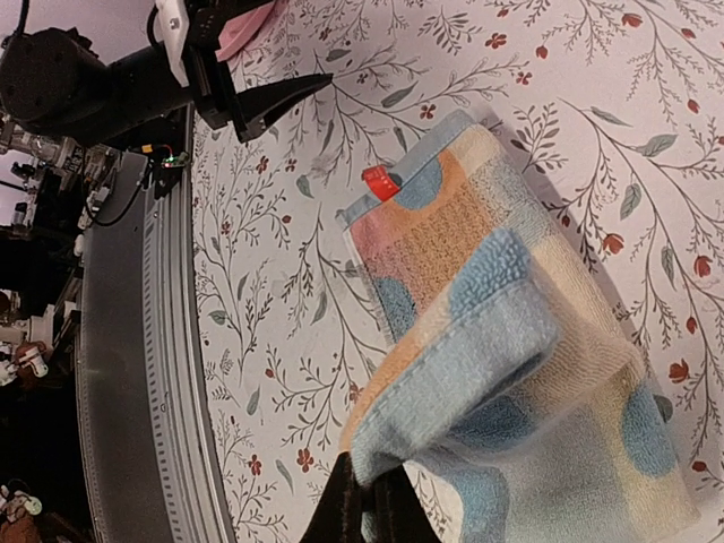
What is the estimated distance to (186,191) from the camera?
1.537 feet

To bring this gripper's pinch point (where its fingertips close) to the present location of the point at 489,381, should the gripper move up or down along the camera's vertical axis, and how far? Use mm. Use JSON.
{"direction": "up", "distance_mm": 27}

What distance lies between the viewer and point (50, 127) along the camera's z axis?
6.69 inches

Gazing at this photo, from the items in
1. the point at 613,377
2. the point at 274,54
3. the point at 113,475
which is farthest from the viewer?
the point at 113,475

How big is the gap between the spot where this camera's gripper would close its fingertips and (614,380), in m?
0.127

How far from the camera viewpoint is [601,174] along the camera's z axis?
18.8 cm

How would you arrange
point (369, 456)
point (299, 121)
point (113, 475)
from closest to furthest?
point (369, 456), point (299, 121), point (113, 475)

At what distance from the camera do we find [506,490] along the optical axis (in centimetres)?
16.4

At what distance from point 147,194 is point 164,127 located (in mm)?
120

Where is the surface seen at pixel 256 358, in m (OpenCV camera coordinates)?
(-0.093, 0.077, 0.320)

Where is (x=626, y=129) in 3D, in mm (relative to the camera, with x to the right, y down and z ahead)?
(155, -82, 181)

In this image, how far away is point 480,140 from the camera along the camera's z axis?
8.51 inches

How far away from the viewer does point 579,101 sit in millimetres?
201

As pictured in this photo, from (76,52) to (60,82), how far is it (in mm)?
19

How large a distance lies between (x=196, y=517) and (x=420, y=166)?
412 mm

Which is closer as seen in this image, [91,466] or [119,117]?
[119,117]

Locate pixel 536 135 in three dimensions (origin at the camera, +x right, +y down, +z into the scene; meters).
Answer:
(0.108, -0.083, 0.215)

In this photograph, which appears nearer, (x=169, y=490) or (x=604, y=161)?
(x=604, y=161)

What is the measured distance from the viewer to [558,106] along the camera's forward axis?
0.686 ft

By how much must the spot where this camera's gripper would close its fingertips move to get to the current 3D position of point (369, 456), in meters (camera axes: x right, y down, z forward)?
(0.000, -0.011, -0.015)

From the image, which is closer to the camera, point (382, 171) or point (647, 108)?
point (647, 108)

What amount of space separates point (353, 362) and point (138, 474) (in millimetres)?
412

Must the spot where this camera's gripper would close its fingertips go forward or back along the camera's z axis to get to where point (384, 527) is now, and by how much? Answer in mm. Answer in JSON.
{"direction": "back", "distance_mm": 32}

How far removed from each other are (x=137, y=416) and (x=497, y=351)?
52.9cm

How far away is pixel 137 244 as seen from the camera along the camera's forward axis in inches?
21.14

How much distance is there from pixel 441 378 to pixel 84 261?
0.964 meters

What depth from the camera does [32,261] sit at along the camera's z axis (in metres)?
2.256
